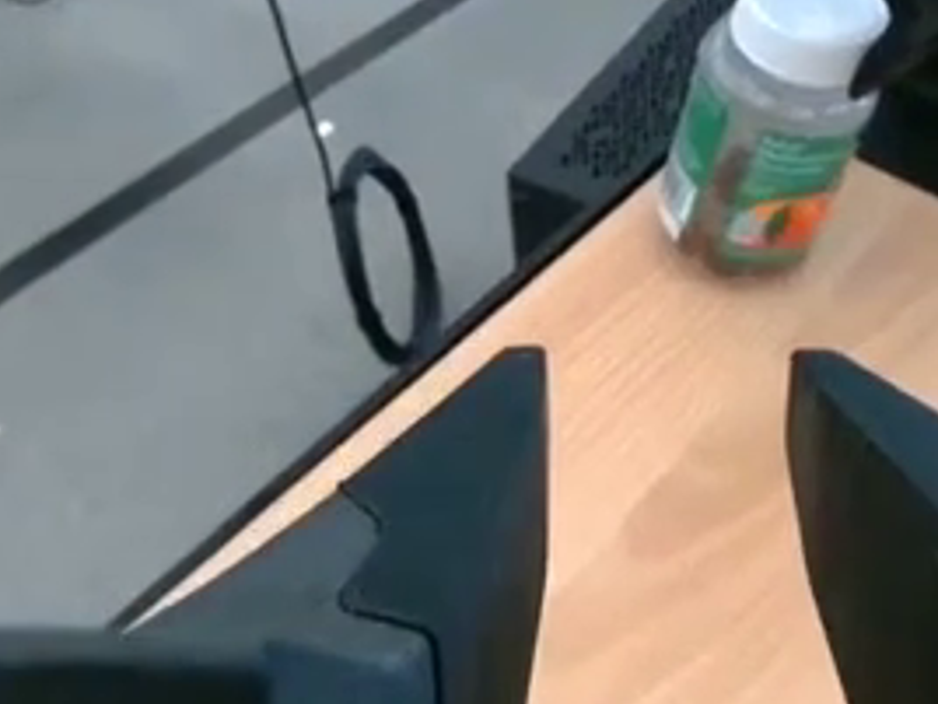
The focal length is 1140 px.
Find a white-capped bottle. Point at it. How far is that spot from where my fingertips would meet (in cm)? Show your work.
Where the fingertips would meet: at (673, 414), depth ~ 11.0 cm
White-capped bottle: at (775, 113), depth ~ 37.7 cm
Ahead = object depth - fingertip depth = 37.7 - 11.0 = 26.7 cm
Right of the fingertips ~ 5.9 cm
Down from the fingertips ~ -5.3 cm
Distance = sqrt(ahead**2 + right**2 + down**2) = sqrt(26.7**2 + 5.9**2 + (-5.3)**2) = 27.9 cm
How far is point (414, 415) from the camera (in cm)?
39.9
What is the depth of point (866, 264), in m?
0.449
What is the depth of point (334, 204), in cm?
137.6
